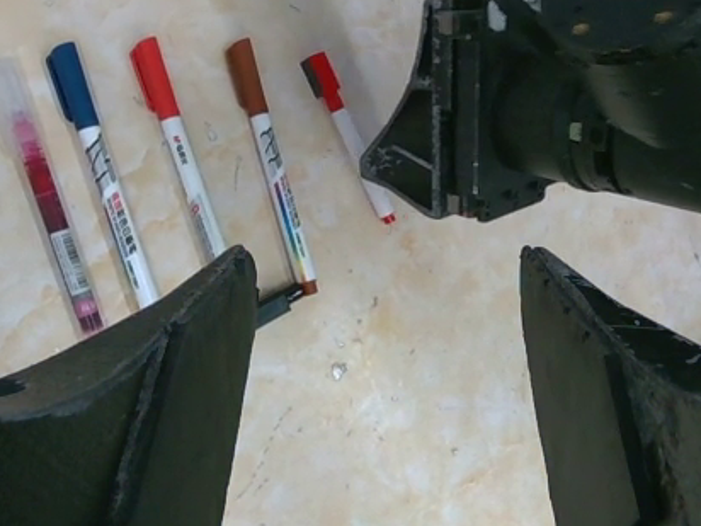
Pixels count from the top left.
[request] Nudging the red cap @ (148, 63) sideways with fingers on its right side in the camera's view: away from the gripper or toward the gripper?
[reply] Away from the gripper
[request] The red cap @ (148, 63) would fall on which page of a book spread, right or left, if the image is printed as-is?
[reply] Left
